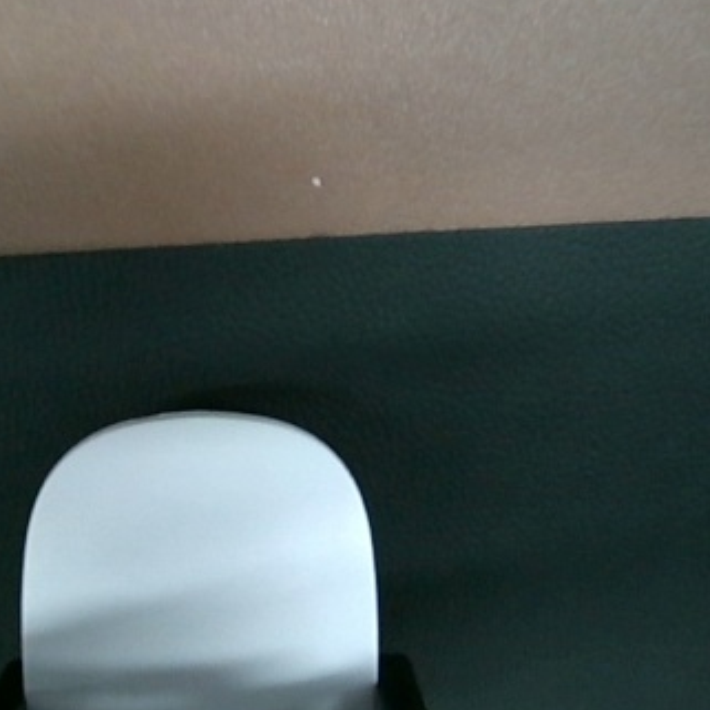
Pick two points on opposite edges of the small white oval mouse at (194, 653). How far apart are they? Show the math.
Actual span ≈ 5.9 cm
Edges: (23, 653), (377, 653)
Span in the image = 377 − 23 = 354 px
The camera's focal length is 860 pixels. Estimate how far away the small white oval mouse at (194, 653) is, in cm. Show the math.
Depth = focal length × actual span ÷ span in the image = 860 × 5.9 ÷ 354 = 14.3 cm
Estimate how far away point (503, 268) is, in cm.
15.1
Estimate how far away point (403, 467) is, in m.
0.163
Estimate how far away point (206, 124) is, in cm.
14.1
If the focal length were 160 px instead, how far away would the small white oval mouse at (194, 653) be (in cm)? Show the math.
Depth = focal length × actual span ÷ span in the image = 160 × 5.9 ÷ 354 = 2.7 cm
